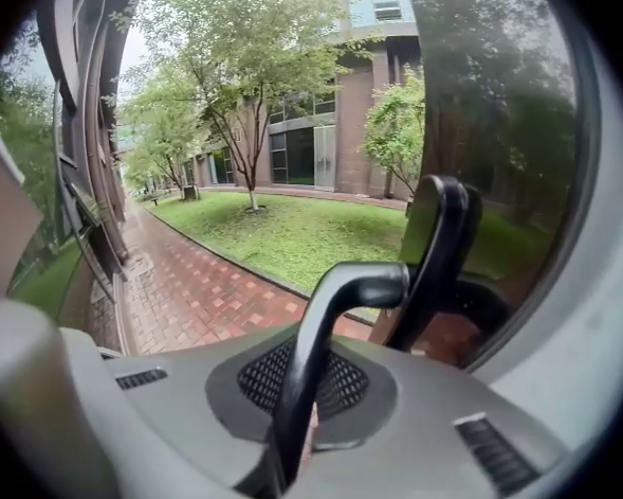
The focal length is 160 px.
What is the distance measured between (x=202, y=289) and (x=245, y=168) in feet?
10.202

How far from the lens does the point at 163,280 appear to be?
171.9 centimetres

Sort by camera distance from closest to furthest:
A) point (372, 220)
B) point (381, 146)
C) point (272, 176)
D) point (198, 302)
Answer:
1. point (198, 302)
2. point (381, 146)
3. point (372, 220)
4. point (272, 176)

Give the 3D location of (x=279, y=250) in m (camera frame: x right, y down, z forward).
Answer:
(-0.466, 0.017, 2.303)

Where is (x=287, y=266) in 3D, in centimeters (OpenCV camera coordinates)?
(-30.6, 21.5, 198.2)

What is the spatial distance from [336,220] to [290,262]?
5.459 ft

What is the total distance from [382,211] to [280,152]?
17.917 feet

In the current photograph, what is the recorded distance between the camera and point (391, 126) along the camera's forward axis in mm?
1767

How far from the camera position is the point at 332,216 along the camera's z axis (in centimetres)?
350.6

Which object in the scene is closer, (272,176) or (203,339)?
(203,339)

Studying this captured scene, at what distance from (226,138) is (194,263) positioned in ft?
9.492

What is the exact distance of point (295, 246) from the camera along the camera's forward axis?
2.408 m

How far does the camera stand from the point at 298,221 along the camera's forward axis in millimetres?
3264

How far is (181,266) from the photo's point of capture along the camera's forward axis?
2003 mm

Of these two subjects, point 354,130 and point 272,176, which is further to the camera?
point 272,176

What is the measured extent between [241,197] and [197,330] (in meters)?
5.573

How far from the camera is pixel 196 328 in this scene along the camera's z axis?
117.7 cm

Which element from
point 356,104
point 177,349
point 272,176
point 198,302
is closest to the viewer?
point 177,349

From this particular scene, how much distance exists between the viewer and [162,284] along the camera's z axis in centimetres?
164.1

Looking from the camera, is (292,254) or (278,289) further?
(292,254)

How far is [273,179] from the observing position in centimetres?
740.3

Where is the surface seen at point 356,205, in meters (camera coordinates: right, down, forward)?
(1.308, -1.266, 4.372)

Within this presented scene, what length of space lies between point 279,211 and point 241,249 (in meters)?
1.848
